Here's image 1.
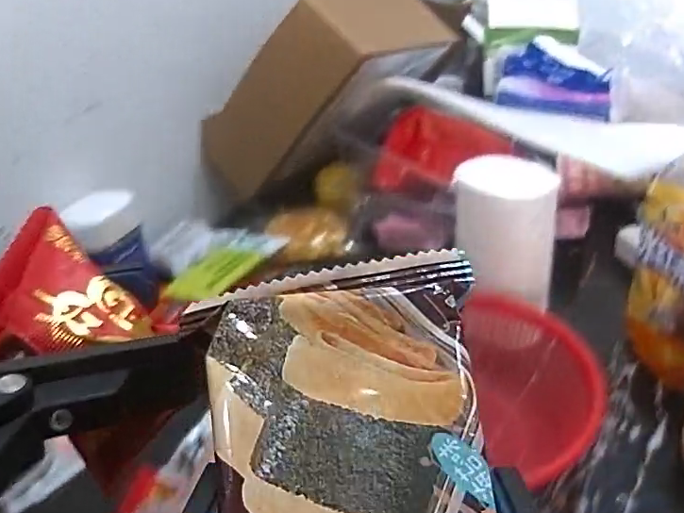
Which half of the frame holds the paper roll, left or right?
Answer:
Right.
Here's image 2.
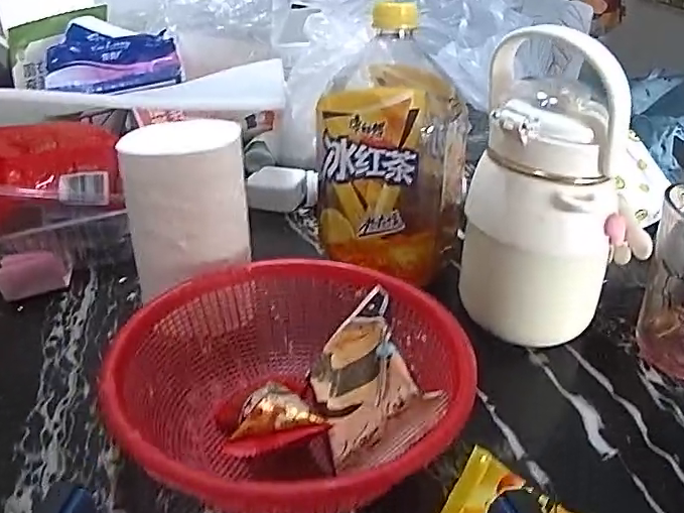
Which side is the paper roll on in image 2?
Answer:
Left.
